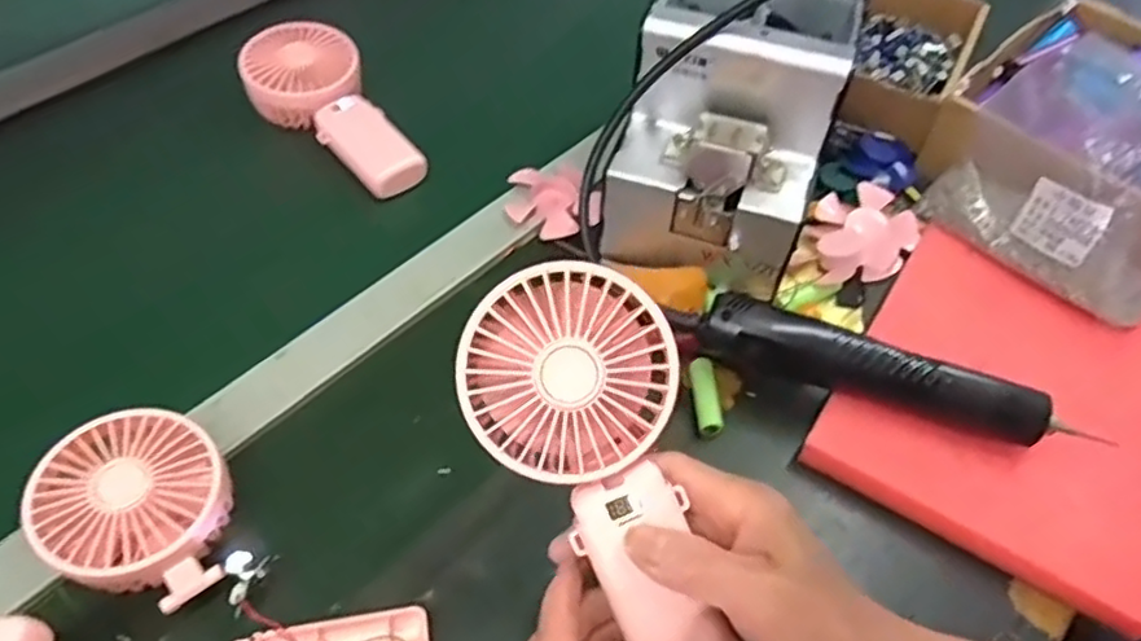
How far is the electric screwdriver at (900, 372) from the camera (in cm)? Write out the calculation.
Opposite edges: (704, 315), (1107, 443)
True span across the line of sight ≈ 25.0 cm
Span in pixels = √((1107 − 704)² + (443 − 315)²) = 423 px
Focal length ≈ 760 px
Distance from the camera = focal length × true span ÷ span in pixels = 760 × 25.0 ÷ 423 = 44.9 cm
